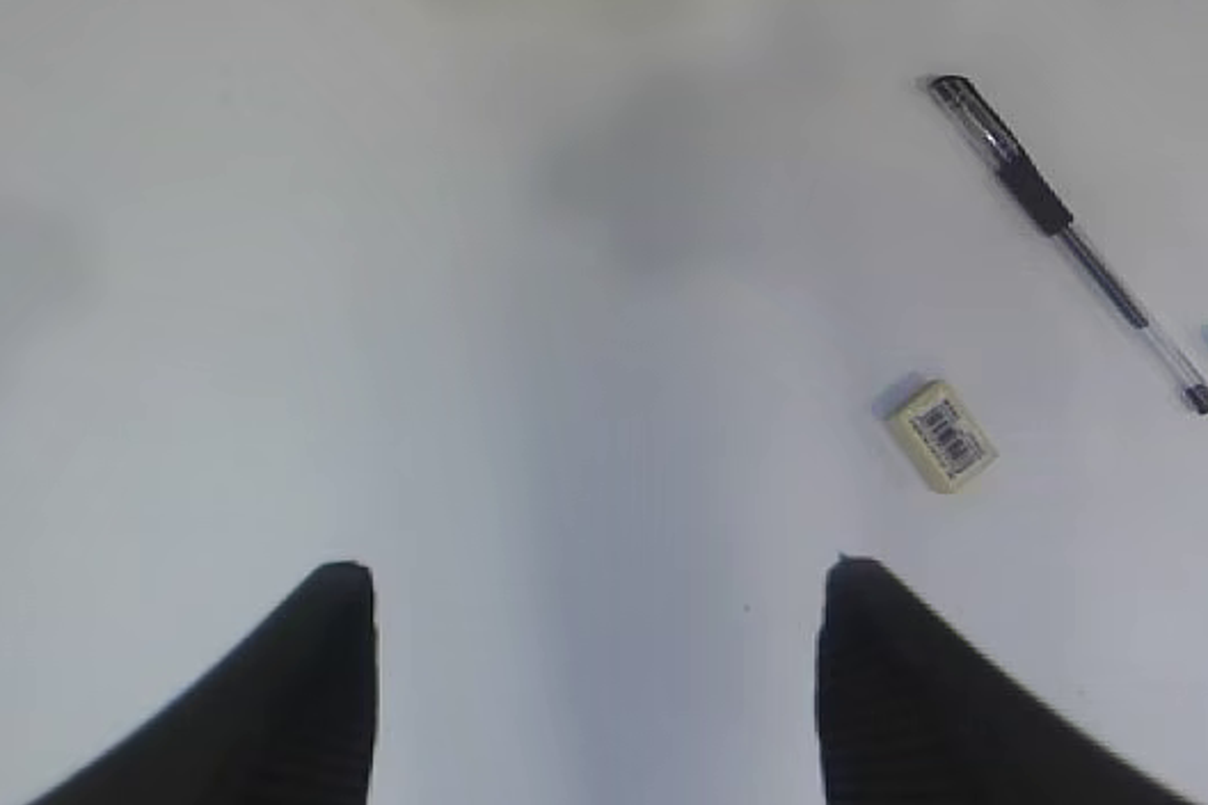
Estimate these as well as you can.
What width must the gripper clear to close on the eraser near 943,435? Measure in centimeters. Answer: 3.3 cm
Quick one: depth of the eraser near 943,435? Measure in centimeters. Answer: 36.9 cm
